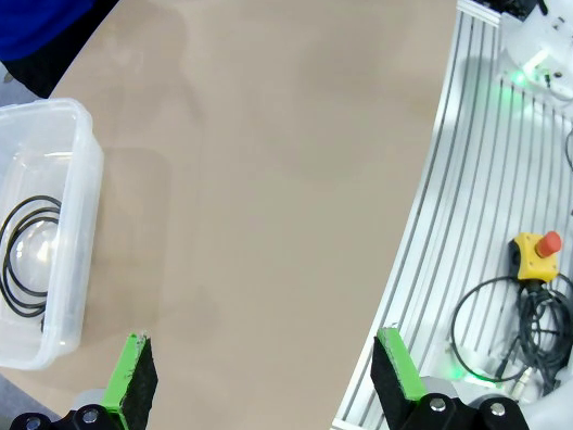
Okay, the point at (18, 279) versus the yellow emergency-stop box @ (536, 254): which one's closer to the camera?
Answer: The point at (18, 279)
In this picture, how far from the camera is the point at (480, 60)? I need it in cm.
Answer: Roughly 78.0 cm
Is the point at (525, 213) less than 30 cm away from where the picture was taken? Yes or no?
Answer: No
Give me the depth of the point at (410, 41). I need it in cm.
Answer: Roughly 60.4 cm
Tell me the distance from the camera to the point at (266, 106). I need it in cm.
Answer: Roughly 55.6 cm
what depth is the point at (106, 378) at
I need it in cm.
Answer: Roughly 44.2 cm
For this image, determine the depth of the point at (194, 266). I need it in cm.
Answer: Roughly 48.7 cm
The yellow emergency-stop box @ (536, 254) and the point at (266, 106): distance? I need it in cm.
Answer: Roughly 51.5 cm
